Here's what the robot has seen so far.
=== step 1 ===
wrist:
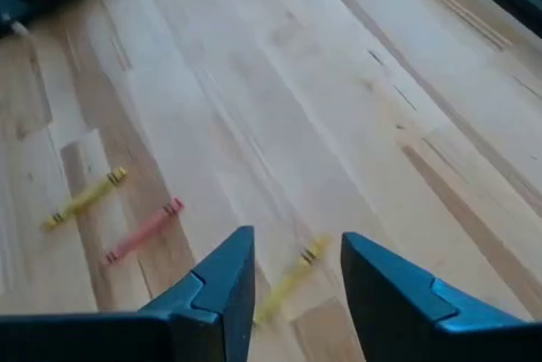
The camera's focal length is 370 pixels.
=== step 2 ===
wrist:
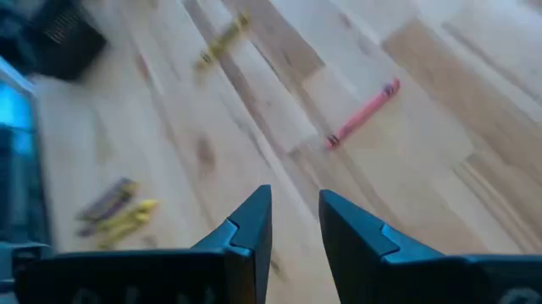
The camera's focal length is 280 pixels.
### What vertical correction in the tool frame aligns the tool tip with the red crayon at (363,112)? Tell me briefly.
Shift 0.2 in up to line up.

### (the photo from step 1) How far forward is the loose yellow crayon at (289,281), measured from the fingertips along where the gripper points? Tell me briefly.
5.0 in.

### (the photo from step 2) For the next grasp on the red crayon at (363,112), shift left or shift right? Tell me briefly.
For the red crayon at (363,112), it's right.

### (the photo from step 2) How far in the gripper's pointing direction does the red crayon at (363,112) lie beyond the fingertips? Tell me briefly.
That'd be 5.3 in.

